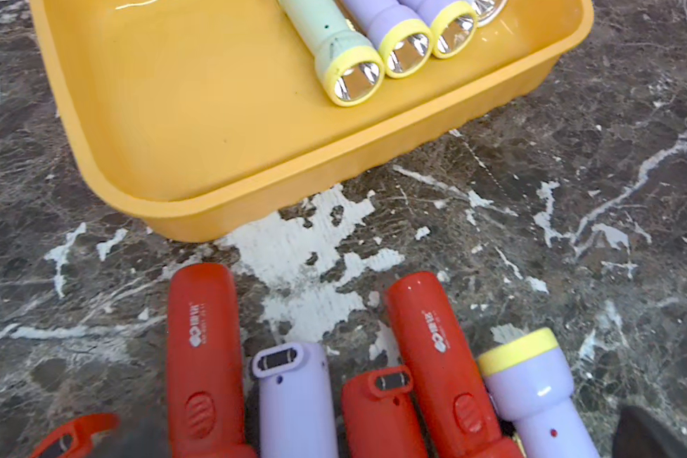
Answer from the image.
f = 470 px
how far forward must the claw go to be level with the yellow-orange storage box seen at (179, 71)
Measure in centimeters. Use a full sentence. In the pointing direction, the distance still to close between the jaws and the yellow-orange storage box seen at (179, 71) is 28.6 centimetres.
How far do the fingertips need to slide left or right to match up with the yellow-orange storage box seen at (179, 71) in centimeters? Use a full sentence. The side offset from the fingertips to the yellow-orange storage box seen at (179, 71) works out to 15.8 centimetres left.
